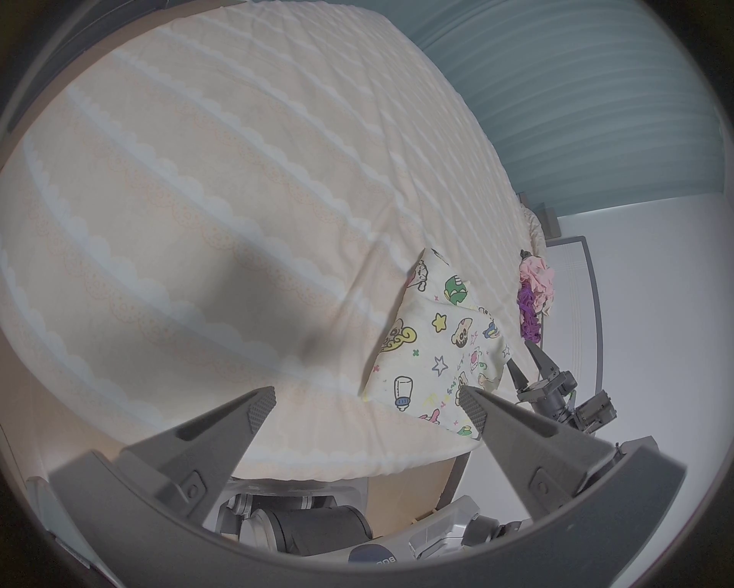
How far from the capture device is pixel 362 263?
0.20 m

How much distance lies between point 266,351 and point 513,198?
1355 millimetres

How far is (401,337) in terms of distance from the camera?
192 mm

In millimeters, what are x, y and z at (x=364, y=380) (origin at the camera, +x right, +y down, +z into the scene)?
(-1, 86, 189)

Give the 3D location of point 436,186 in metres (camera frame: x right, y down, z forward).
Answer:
(0.130, -0.199, 0.326)

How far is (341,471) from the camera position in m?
0.16

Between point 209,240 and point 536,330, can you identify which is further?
point 536,330

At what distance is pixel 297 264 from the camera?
16.0cm

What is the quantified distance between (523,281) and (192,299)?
1.01 meters

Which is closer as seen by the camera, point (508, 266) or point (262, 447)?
point (262, 447)

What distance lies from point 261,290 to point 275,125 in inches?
6.64

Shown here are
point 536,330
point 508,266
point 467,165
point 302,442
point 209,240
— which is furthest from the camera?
point 536,330

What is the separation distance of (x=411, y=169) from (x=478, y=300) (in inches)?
11.50

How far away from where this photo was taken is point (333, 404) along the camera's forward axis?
0.17 meters

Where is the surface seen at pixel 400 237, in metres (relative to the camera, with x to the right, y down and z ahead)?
(0.044, -0.073, 0.244)

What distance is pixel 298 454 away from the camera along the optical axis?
0.459 ft

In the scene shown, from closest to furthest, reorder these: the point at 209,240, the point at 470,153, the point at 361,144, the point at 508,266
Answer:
the point at 209,240, the point at 361,144, the point at 470,153, the point at 508,266

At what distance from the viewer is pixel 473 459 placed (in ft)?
3.31

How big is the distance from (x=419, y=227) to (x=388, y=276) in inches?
4.03

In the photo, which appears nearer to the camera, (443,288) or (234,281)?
(234,281)

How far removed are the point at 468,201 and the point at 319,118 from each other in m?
0.39

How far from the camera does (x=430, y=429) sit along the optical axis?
255mm

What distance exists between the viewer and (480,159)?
58.7cm
